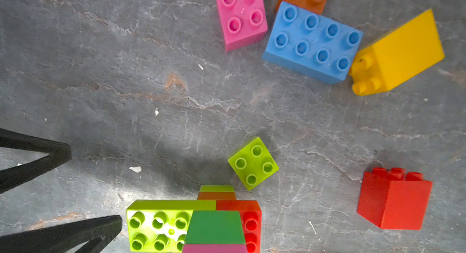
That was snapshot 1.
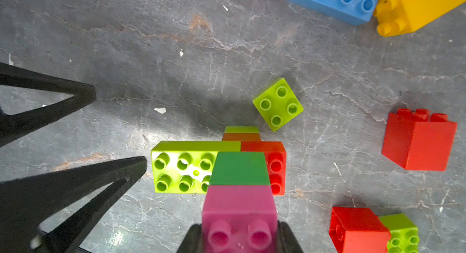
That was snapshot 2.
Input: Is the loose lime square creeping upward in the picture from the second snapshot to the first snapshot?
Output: no
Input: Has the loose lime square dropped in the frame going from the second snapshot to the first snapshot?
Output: yes
